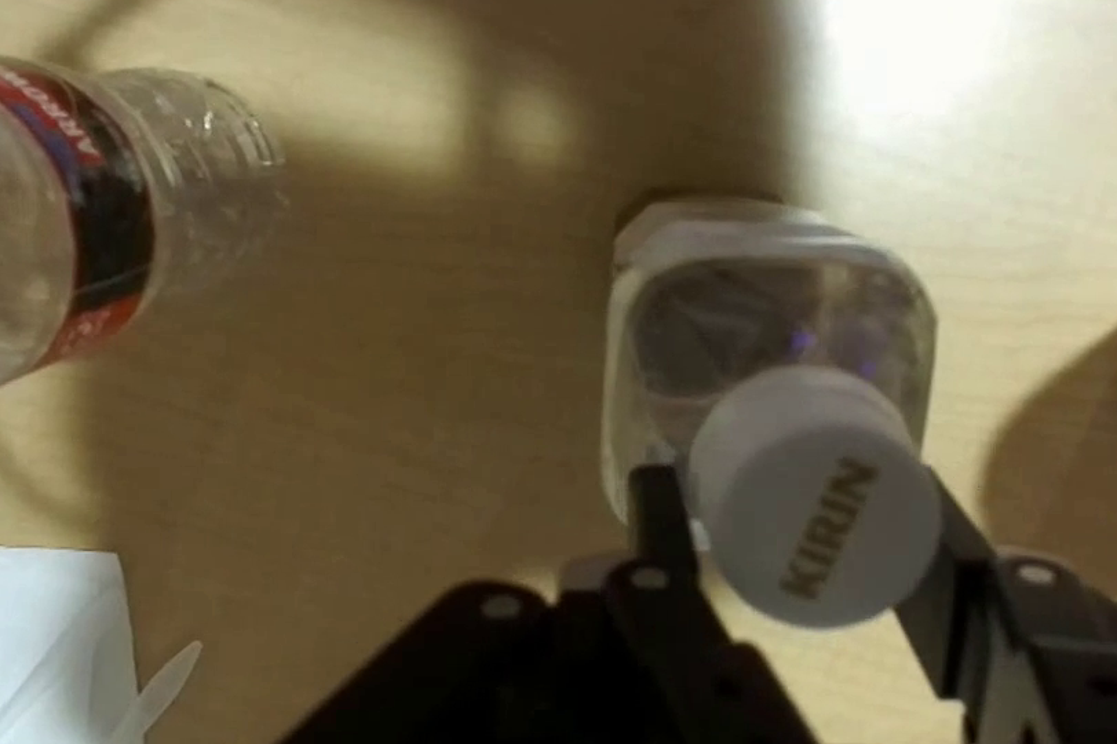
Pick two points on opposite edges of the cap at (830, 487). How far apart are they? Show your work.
Physical size ≈ 3.1 cm
Opposite edges: (711, 549), (912, 446)
Apparent size = √((912 − 711)² + (549 − 446)²) = 226 px
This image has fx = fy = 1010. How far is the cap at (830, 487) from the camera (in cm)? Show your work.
Depth = focal length × physical size / apparent size = 1010 × 3.1 / 226 = 13.9 cm
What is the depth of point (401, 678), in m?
0.106
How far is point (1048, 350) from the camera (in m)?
0.341
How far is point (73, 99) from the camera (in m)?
0.207
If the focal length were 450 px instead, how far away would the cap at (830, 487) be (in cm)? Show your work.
Depth = focal length × physical size / apparent size = 450 × 3.1 / 226 = 6.2 cm
